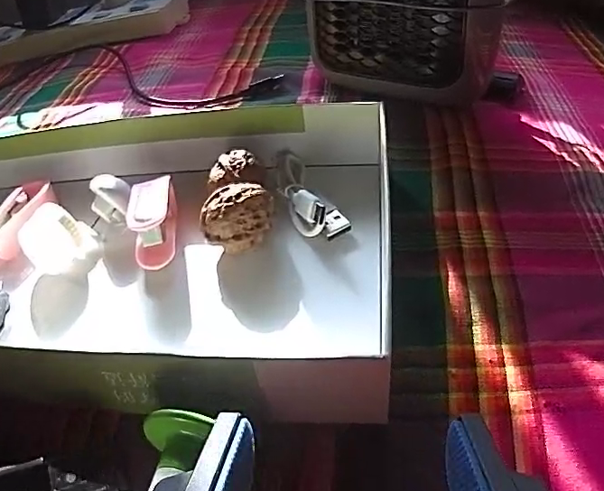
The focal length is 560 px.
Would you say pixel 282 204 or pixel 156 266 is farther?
pixel 282 204

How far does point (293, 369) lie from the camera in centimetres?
14.9

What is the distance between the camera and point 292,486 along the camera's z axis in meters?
0.155

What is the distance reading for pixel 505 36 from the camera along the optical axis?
0.412 metres

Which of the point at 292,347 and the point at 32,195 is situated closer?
the point at 292,347

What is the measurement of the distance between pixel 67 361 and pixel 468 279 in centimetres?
14.9

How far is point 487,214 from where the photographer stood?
240 mm

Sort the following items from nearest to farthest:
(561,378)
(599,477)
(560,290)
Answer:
1. (599,477)
2. (561,378)
3. (560,290)

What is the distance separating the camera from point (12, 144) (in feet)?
0.926

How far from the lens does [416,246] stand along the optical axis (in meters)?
0.228

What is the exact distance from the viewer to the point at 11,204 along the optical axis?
258mm

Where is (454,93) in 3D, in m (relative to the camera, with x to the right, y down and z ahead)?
(0.084, -0.087, 0.297)

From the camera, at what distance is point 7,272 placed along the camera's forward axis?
24.3 centimetres

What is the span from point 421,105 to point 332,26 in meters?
0.070

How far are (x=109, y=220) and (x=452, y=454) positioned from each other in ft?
0.638

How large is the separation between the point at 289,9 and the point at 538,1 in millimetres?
240

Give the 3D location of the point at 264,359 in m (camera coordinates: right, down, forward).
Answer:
(-0.010, 0.031, 0.147)

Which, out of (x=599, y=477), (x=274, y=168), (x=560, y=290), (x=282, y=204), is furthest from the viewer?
(x=274, y=168)

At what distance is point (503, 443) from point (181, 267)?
0.144 metres

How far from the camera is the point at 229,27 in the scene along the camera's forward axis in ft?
1.539

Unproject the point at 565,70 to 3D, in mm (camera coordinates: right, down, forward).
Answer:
(188, -131, 358)

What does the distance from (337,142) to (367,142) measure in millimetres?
15

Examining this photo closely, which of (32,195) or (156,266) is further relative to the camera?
(32,195)
